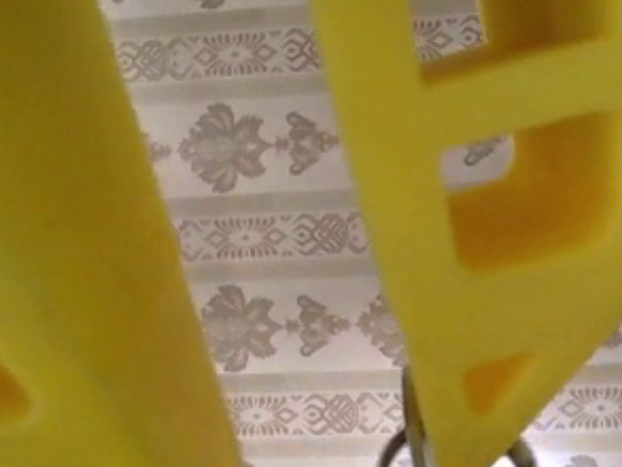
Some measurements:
Nearer to camera: the surface at (177, 442), or the surface at (344, 279)?
=> the surface at (177, 442)
Is distance camera to the surface at (247, 226) smaller than 45 centimeters? Write 1 for yes and 0 for no.
=> 0
The surface at (1, 238) is how far from the camera?
=> 4.8 centimeters
The surface at (277, 438): less than 40 centimeters from camera? Write 1 for yes and 0 for no.
=> 0
How far off is the surface at (238, 315) from whoever took this picture?
=> 67.0 centimeters
What's the distance between the surface at (238, 315) and the surface at (177, 442)?
=> 61.0 centimeters
Guess how far the surface at (351, 421) is from the lens.
=> 64.7 centimeters
